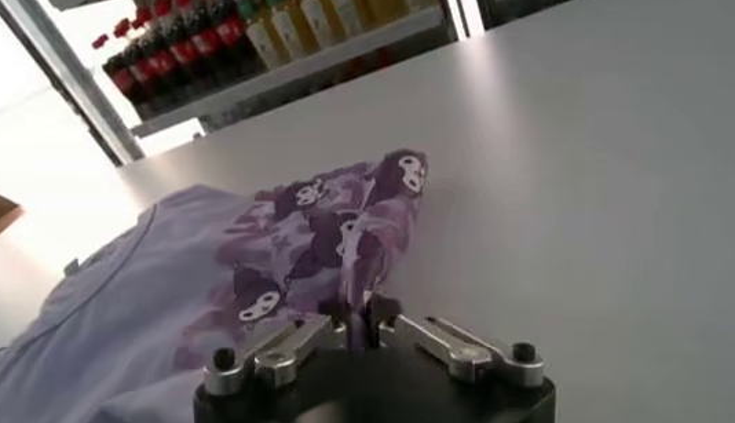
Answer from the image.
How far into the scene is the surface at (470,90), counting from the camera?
Approximately 15.4 in
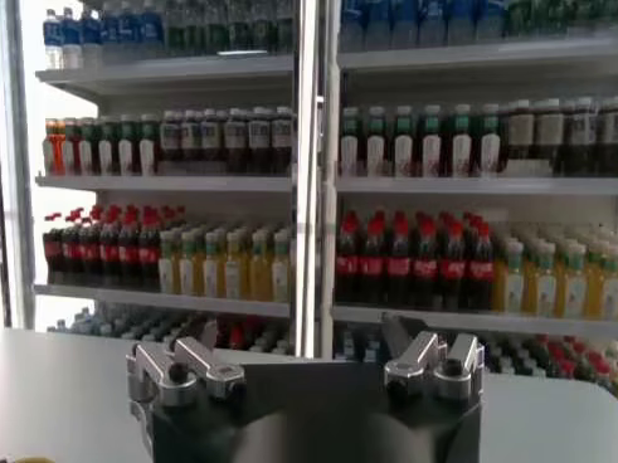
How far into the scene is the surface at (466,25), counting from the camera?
Approximately 44.3 in
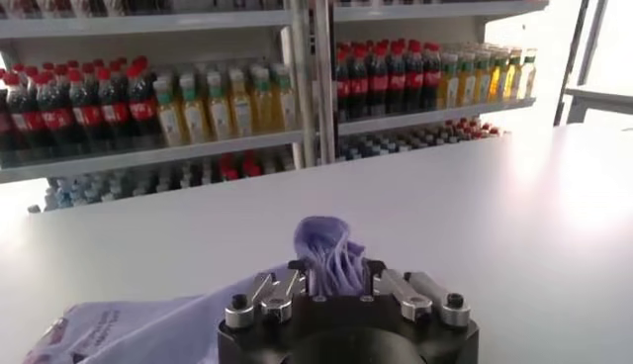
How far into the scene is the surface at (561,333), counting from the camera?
Approximately 9.6 in
